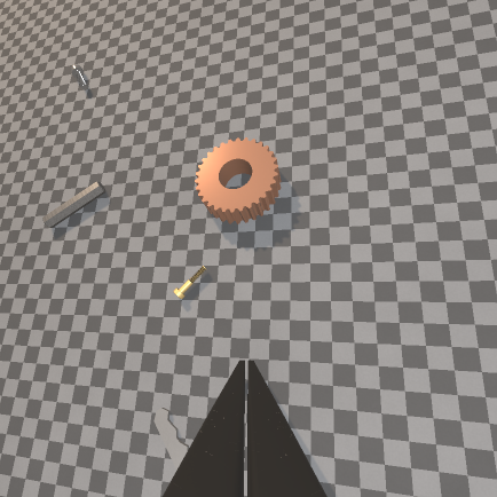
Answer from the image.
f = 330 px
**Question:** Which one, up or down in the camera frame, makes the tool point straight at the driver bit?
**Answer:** up

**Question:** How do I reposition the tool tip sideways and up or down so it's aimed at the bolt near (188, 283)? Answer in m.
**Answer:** left 0.028 / up 0.032

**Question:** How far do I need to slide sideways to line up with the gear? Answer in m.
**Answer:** left 0.008

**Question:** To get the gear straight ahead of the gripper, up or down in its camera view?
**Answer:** up

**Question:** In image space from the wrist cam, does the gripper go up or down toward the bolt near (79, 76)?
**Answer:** up

